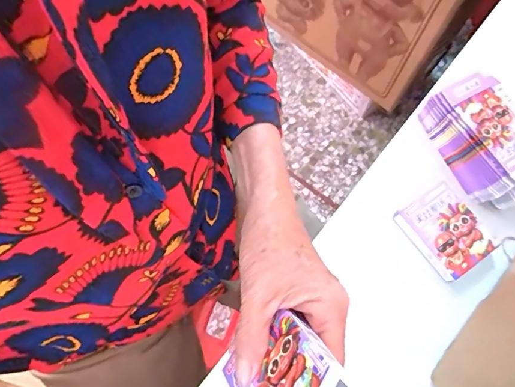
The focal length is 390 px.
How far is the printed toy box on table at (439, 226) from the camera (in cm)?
42.1
